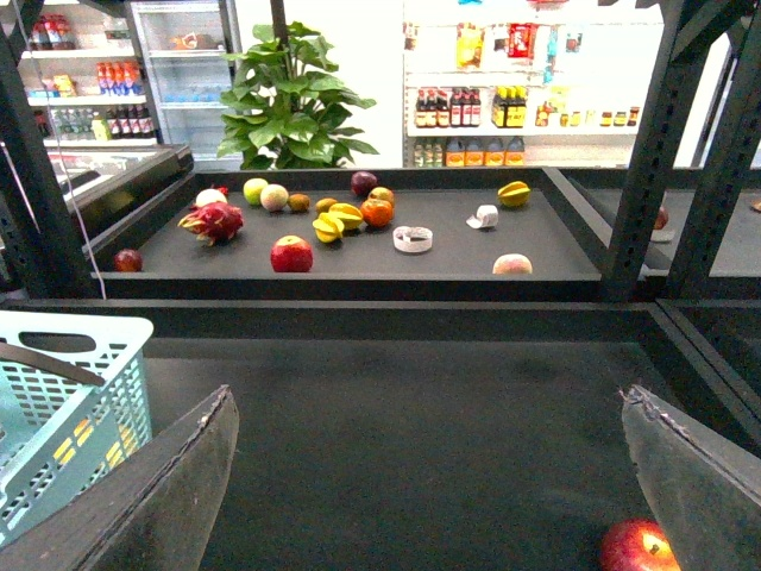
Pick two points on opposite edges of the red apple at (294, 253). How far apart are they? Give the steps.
Actual size: about 9.0 cm
Edges: (270, 253), (312, 253)
Size in the image = 312 - 270 = 42 px
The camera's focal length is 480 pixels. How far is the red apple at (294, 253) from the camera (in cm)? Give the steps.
Depth = focal length * actual size / size in the image = 480 * 9.0 / 42 = 102.9 cm
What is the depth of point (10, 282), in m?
0.899
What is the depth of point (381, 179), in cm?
149.6
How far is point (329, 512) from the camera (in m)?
0.564
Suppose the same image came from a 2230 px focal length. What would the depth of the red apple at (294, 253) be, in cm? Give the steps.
Depth = focal length * actual size / size in the image = 2230 * 9.0 / 42 = 477.9 cm
